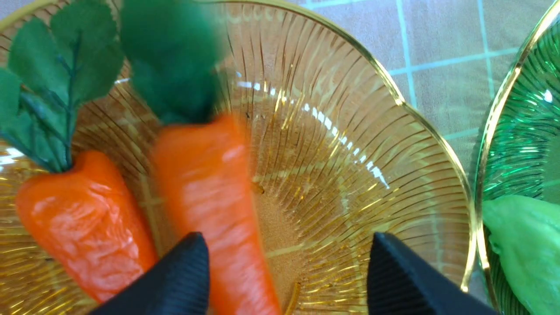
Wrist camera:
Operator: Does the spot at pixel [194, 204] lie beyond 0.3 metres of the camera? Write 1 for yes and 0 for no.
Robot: 0
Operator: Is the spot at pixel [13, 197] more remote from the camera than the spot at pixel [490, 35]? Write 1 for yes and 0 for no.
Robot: 0
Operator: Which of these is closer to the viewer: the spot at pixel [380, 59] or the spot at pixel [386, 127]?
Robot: the spot at pixel [386, 127]
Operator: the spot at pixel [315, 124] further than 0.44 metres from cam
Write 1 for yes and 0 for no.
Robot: 0
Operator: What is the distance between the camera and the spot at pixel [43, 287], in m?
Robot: 0.171 metres
